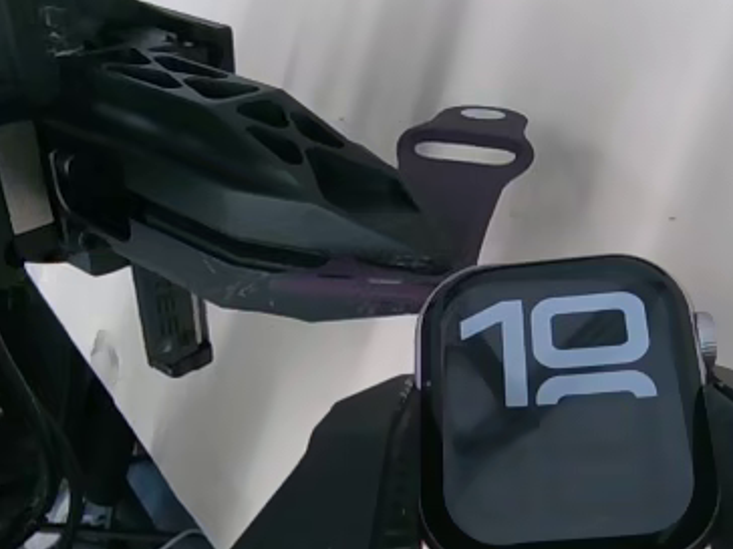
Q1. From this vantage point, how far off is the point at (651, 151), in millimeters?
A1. 181

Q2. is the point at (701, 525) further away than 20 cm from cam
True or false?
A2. false

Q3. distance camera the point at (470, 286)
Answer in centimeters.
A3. 10.0

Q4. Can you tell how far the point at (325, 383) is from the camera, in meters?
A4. 0.279

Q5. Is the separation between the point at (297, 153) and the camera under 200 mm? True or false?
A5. true

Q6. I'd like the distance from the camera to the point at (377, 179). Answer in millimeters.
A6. 115

